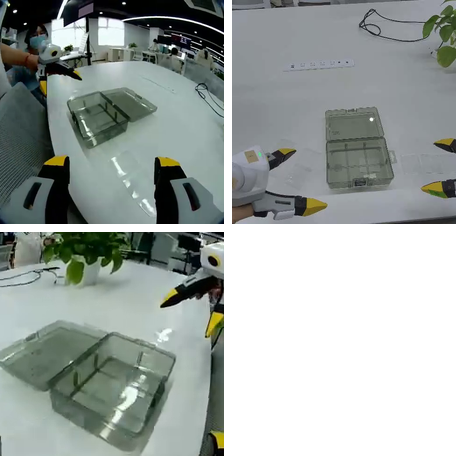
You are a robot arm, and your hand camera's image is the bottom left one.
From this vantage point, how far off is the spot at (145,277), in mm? Approximately 818 millimetres
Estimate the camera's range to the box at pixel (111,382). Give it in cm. Approximately 27 centimetres
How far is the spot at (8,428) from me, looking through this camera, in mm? Approximately 181 millimetres
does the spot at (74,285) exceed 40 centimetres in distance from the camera Yes
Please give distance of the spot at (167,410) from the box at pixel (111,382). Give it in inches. Approximately 4 inches
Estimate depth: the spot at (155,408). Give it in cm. Approximately 24 centimetres
